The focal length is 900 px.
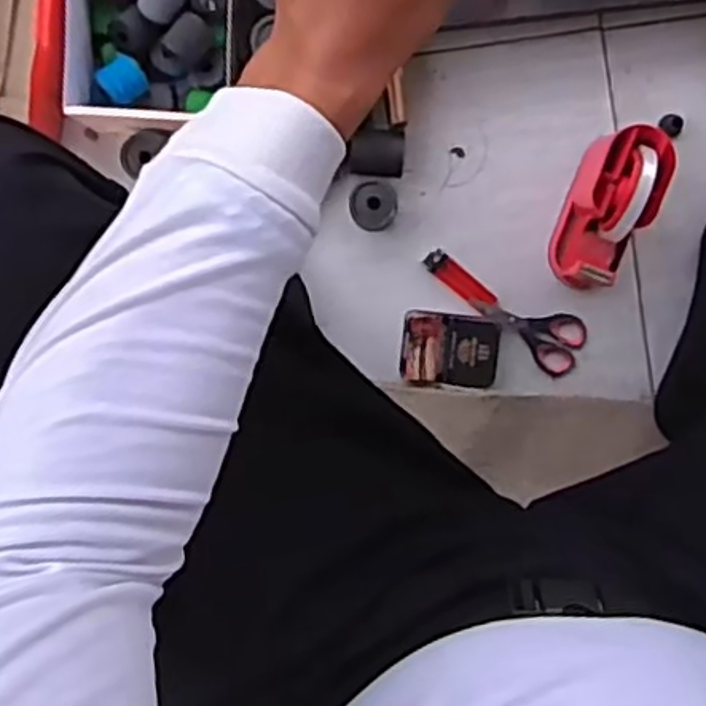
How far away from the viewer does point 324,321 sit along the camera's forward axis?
0.863 metres

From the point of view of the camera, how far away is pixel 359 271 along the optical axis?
85.9 centimetres

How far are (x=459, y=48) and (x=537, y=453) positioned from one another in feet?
1.285

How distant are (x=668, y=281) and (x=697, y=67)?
0.210 m

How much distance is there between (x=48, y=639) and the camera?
1.086 feet

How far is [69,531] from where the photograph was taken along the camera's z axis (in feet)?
1.173

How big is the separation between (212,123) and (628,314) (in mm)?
587

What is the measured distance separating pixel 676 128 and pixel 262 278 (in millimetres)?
596

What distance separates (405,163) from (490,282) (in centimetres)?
14.1

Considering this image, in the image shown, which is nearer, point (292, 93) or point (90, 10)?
point (292, 93)

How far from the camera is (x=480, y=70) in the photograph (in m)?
0.855

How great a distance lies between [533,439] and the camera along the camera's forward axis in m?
0.857

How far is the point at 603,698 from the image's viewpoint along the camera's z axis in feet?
1.378

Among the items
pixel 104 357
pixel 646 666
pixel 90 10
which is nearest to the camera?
pixel 104 357

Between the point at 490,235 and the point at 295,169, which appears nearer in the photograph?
the point at 295,169

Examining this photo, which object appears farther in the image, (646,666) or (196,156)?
(646,666)

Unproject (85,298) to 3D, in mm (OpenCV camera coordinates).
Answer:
(-108, -22, 380)

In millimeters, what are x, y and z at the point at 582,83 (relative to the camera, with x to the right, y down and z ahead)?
(223, -262, 855)

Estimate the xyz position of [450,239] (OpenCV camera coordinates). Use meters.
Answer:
(0.094, -0.109, 0.864)

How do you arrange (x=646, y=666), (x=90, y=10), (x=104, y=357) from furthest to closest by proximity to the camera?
(x=90, y=10), (x=646, y=666), (x=104, y=357)

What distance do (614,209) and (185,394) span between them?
521 millimetres

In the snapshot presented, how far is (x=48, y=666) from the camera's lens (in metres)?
0.324

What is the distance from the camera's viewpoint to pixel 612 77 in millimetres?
855
